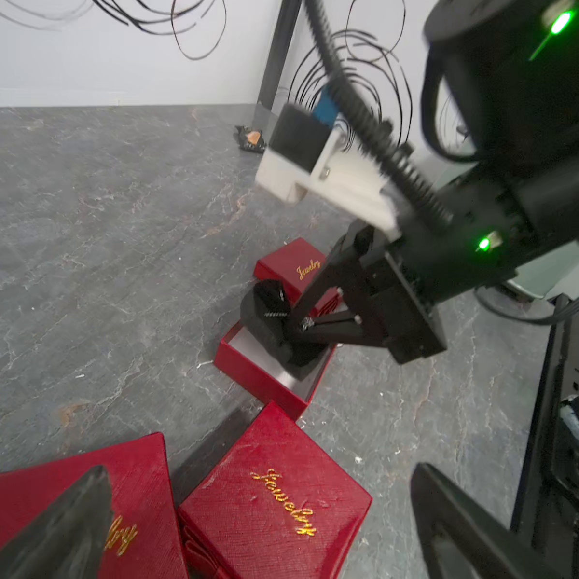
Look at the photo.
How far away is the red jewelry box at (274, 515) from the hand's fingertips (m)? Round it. ~0.11 meters
